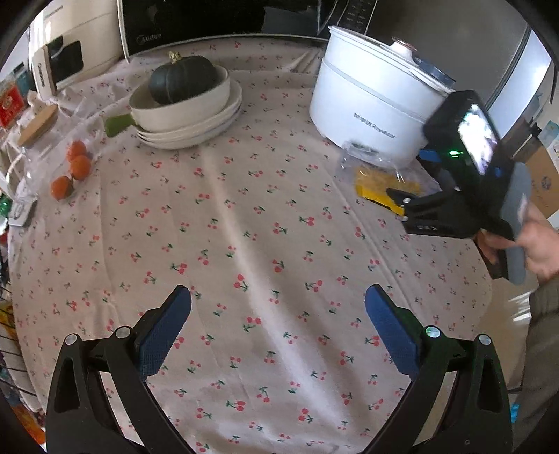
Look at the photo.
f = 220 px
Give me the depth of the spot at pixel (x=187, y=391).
14.5 cm
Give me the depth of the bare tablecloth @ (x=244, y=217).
23.1 cm
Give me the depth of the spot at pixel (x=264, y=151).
28.5 cm
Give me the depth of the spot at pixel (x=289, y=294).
19.8 cm
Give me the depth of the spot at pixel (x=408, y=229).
19.5 cm
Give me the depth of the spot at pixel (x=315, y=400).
15.2 cm
